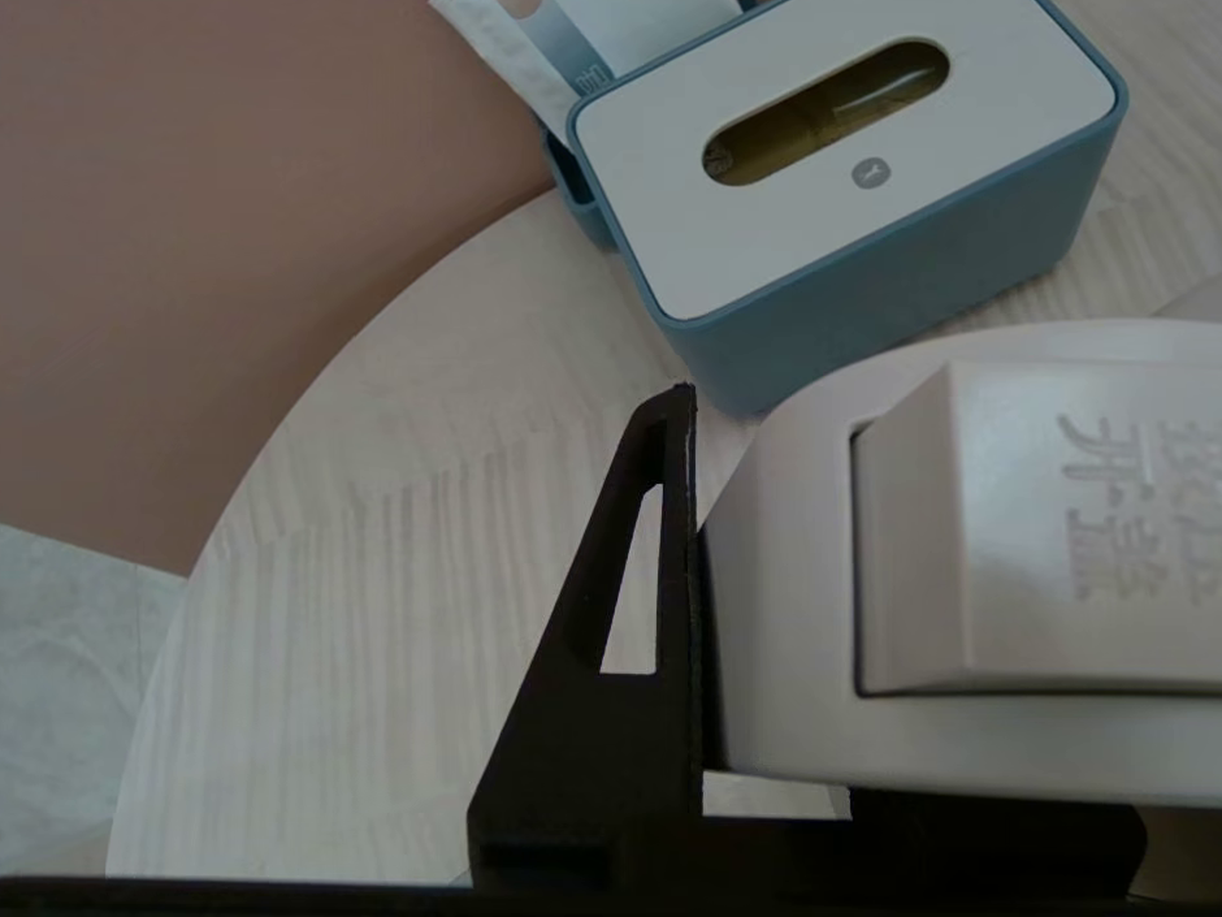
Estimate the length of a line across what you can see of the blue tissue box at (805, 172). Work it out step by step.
Physical size ≈ 17.3 cm
Edges: (627, 262), (1081, 34)
Size in the image = sqrt((1081 - 627)^2 + (262 - 34)^2) = 508 px
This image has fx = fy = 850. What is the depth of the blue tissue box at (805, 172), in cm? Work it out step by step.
Distance = focal length * physical size / size in the image = 850 * 17.3 / 508 = 28.9 cm
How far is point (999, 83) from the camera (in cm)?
29.2
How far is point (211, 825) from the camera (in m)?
0.349
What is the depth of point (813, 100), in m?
0.311
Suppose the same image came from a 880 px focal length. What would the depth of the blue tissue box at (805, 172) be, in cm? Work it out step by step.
Distance = focal length * physical size / size in the image = 880 * 17.3 / 508 = 30.0 cm
